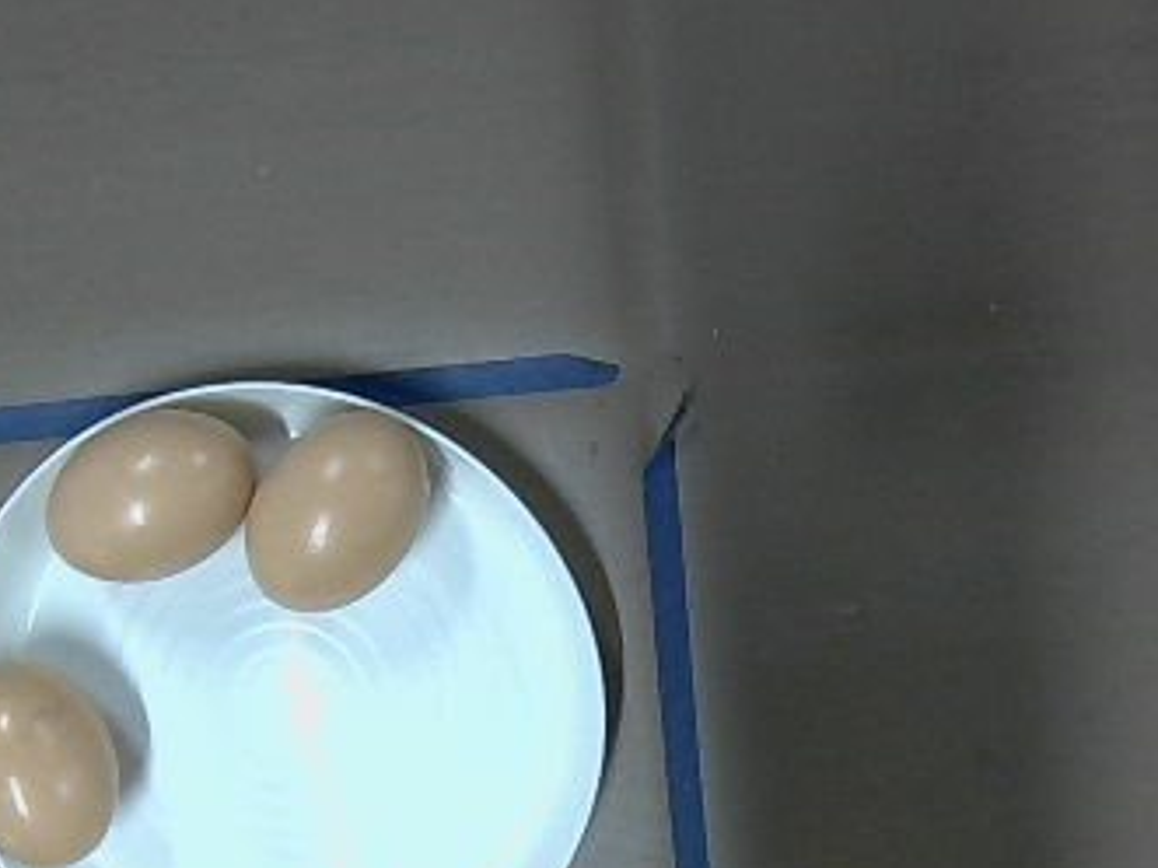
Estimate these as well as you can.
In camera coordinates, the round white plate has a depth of 46.1 cm.
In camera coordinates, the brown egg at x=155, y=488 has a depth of 41.2 cm.
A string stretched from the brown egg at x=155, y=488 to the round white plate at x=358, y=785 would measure 10.3 cm.
